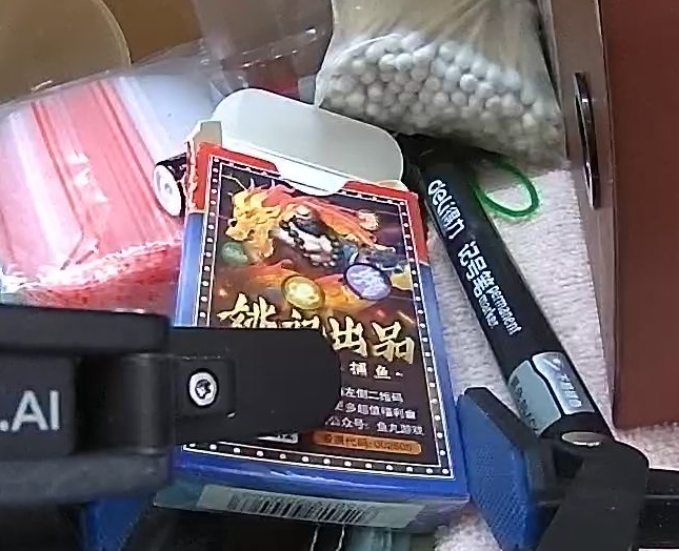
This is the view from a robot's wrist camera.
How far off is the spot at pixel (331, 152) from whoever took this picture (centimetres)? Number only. 20.2
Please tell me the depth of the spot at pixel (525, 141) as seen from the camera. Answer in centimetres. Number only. 21.9
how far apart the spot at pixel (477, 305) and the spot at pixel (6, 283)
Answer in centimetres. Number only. 12.2
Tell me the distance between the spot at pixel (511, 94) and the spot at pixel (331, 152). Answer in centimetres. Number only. 5.6
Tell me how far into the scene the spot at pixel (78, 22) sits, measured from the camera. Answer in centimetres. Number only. 28.8
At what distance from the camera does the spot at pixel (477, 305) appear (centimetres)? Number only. 17.9
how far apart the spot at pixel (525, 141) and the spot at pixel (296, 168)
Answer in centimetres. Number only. 7.3
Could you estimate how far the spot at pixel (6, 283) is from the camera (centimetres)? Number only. 19.7
